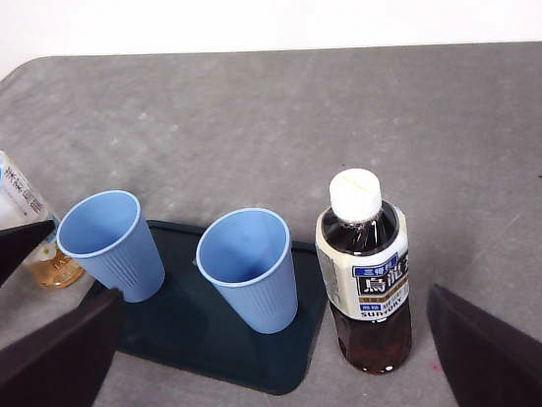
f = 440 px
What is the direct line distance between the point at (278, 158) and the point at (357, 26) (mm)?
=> 292 mm or so.
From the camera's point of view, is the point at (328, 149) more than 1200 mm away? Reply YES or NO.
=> NO
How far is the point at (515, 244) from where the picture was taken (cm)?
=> It's 45 cm away.
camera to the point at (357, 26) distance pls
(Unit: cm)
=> Looks like 73 cm.
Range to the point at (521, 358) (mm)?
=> Looks like 83 mm.
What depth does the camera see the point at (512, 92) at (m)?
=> 0.59 m, roughly.
